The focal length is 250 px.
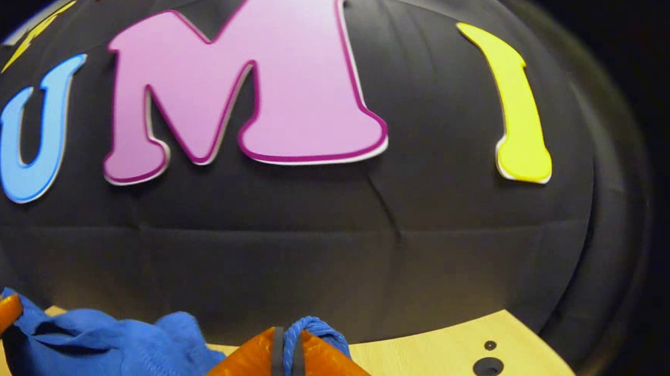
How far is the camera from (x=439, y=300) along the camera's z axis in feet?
0.981

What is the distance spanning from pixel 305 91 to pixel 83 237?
1.245 ft

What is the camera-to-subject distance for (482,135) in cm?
25.8

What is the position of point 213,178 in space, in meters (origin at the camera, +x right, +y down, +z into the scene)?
(-0.122, -0.014, 0.226)

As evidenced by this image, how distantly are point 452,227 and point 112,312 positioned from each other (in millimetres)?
553

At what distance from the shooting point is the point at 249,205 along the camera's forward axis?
0.236 metres

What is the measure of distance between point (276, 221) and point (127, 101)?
0.816 feet

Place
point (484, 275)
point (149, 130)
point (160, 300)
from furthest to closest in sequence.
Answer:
point (484, 275), point (160, 300), point (149, 130)

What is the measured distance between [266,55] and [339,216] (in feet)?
0.677

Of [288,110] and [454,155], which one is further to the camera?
[454,155]

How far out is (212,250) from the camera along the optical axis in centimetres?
24.0

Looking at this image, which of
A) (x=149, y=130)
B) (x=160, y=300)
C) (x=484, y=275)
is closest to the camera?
(x=149, y=130)

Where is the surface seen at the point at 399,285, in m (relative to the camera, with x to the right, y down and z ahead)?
(0.087, 0.136, 0.282)

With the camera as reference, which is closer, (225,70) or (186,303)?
(225,70)

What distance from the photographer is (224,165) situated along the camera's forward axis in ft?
0.740

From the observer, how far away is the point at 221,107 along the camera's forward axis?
0.213 metres

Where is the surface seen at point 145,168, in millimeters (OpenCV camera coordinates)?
(-205, -35, 211)

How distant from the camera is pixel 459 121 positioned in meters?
0.251

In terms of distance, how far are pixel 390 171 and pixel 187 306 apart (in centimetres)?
32.3

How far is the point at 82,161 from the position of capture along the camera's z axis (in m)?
0.193

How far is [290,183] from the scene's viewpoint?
0.238 meters

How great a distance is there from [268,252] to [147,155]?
0.187 metres

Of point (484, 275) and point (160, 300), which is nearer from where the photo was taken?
point (160, 300)
